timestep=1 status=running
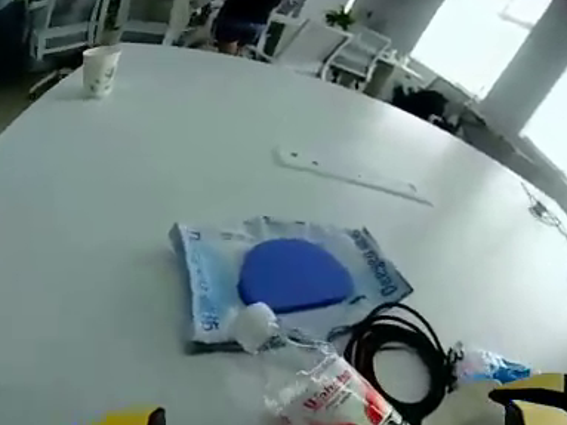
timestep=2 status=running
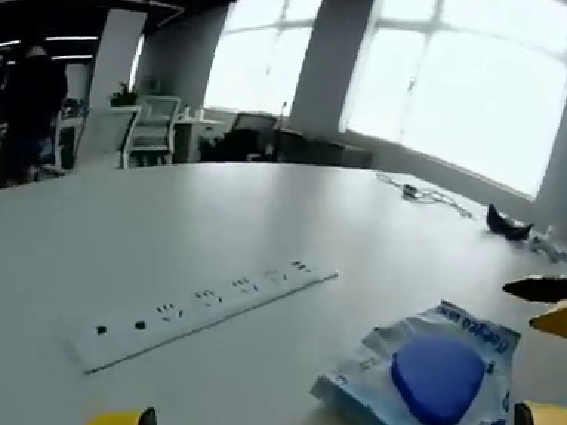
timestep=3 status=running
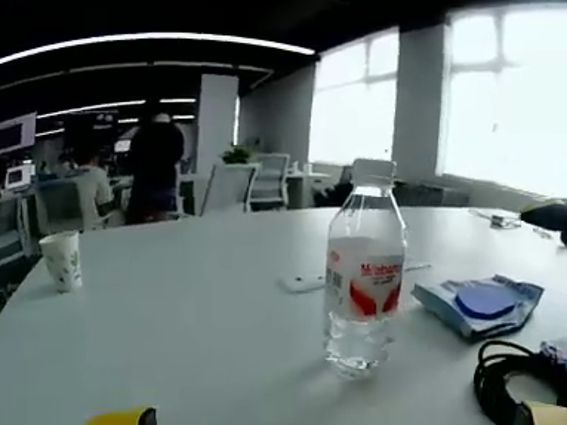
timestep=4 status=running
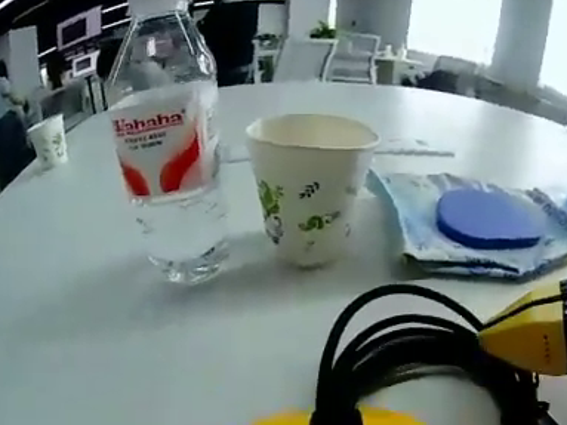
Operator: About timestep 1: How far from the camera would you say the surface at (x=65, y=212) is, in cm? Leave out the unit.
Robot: 26.2
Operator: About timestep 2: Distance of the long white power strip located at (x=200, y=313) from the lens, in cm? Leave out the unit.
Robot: 25.1
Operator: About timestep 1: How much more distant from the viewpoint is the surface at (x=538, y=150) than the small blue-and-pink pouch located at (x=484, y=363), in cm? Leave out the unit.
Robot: 173.9
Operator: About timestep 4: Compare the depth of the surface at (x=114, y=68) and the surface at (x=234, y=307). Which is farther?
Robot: surface at (x=234, y=307)
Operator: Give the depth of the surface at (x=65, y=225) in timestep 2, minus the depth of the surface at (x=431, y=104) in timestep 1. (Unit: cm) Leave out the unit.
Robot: -202.9
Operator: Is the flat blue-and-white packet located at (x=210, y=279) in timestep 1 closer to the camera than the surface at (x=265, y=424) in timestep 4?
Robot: No.
